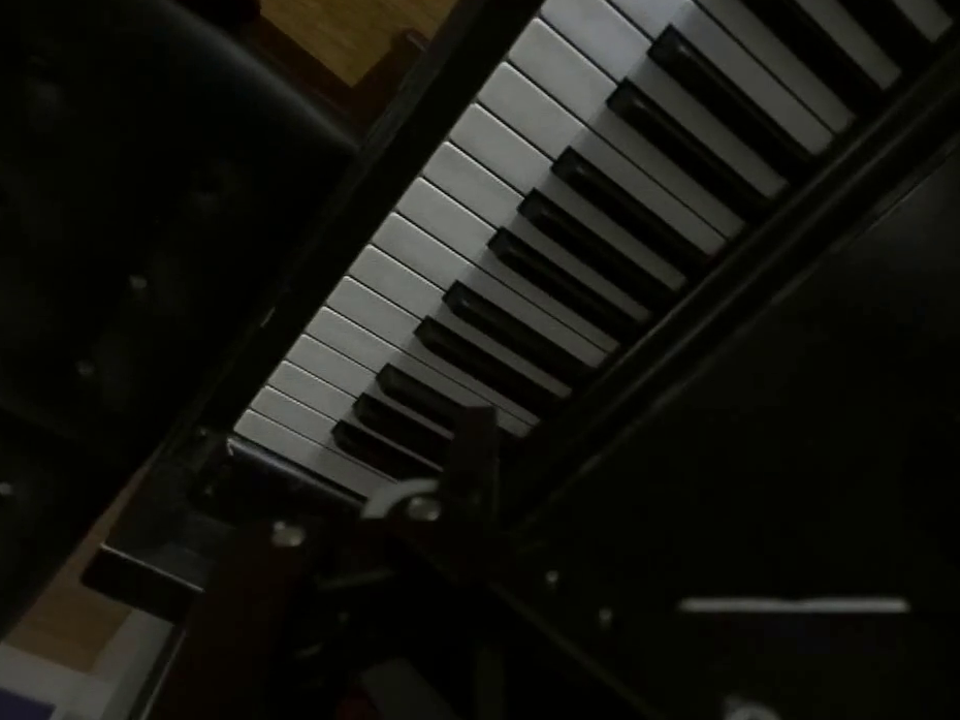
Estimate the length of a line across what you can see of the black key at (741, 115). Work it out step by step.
Actual span ≈ 9.7 cm
Edge pixels: (659, 40), (806, 175)
Apparent span = sqrt((806 - 659)^2 + (175 - 40)^2) = 200 px
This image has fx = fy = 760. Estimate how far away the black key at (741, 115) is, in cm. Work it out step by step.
Depth = focal length * actual span / apparent span = 760 * 9.7 / 200 = 36.9 cm
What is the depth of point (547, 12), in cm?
33.0
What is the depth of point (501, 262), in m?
0.393
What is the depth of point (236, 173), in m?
0.665
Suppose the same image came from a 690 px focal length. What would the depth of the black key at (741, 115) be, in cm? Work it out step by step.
Depth = focal length * actual span / apparent span = 690 * 9.7 / 200 = 33.5 cm
